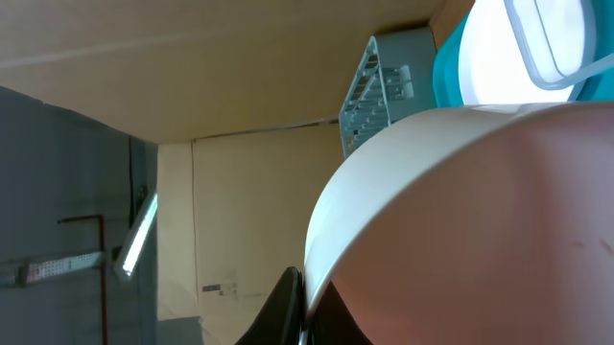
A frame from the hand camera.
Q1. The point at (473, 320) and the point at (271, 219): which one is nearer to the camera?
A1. the point at (473, 320)

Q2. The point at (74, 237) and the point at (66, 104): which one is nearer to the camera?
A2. the point at (66, 104)

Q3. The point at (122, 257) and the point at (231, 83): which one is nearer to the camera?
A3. the point at (231, 83)

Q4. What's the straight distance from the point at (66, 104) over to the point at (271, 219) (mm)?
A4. 600 millimetres

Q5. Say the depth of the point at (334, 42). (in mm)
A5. 571 millimetres

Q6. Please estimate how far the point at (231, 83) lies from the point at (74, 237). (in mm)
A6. 1000 millimetres

